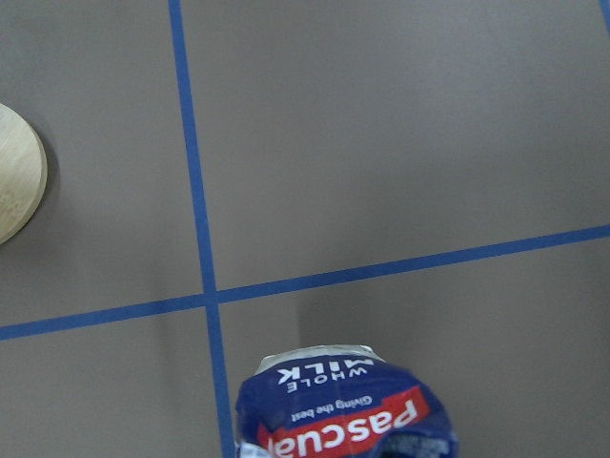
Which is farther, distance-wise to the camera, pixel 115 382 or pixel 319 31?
pixel 319 31

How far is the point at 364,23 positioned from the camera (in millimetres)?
393

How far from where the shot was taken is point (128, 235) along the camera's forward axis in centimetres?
34.7

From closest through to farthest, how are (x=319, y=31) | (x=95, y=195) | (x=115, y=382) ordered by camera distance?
(x=115, y=382) → (x=95, y=195) → (x=319, y=31)

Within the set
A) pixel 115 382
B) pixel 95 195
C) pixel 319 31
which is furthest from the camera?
pixel 319 31

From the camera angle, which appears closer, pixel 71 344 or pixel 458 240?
pixel 71 344

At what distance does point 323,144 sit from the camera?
37.1cm

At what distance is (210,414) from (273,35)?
1.030ft

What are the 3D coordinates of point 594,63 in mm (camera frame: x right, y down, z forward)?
(264, -154, 403)

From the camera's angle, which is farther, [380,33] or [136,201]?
[380,33]

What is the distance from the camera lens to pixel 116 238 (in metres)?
0.346

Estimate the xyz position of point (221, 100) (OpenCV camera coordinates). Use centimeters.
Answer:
(-7.0, -11.0, 37.2)

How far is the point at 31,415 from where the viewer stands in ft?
1.051

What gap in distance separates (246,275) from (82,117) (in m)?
0.186

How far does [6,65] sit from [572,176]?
48.6cm

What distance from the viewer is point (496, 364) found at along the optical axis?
13.76 inches

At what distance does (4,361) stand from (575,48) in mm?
544

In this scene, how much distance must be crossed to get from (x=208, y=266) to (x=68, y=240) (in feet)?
0.359

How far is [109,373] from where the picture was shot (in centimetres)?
32.9

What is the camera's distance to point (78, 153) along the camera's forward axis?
13.99 inches

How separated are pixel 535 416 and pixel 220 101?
357 millimetres

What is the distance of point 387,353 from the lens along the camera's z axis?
0.345m

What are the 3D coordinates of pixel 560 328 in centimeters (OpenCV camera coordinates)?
(20.7, 7.9, 35.8)
